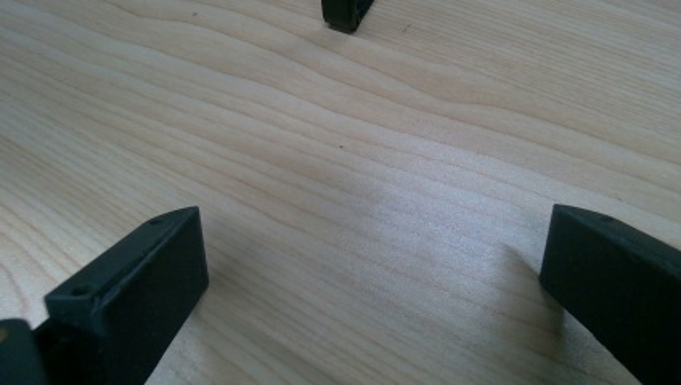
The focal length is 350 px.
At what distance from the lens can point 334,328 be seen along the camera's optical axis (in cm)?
11.3

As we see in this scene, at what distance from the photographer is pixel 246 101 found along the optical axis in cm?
15.5

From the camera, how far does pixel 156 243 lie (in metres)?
0.071

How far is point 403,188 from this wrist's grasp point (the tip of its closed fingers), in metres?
0.028

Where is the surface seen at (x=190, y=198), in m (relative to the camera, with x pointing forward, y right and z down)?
(0.135, -0.058, 0.002)

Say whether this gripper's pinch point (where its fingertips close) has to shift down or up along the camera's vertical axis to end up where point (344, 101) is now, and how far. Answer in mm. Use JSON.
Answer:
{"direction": "up", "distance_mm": 47}

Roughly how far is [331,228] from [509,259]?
6.3 centimetres

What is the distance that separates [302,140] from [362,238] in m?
0.049

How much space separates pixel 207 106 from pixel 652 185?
0.183 meters

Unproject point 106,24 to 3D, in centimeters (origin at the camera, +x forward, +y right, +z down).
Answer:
(18.2, -12.2, -8.8)

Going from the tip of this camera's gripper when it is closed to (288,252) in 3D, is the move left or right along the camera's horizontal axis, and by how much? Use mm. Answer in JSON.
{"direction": "left", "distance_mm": 27}

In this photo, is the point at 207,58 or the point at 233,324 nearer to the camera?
the point at 233,324

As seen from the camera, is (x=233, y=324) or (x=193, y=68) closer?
(x=233, y=324)

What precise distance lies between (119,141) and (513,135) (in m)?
0.166

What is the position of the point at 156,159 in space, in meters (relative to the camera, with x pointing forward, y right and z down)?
(0.144, -0.076, -0.014)

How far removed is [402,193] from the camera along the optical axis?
0.134m

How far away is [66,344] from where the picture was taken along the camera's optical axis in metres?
0.055

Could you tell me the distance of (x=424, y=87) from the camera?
6.19 inches

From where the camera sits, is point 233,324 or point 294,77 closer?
point 233,324

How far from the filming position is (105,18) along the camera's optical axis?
0.185 metres

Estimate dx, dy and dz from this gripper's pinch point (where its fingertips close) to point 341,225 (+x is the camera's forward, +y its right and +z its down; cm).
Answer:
(1.6, -0.8, 0.5)

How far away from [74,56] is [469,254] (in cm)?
20.4

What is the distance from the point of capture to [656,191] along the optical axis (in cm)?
13.1

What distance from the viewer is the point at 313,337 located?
0.112 meters

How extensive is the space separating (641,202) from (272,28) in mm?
176
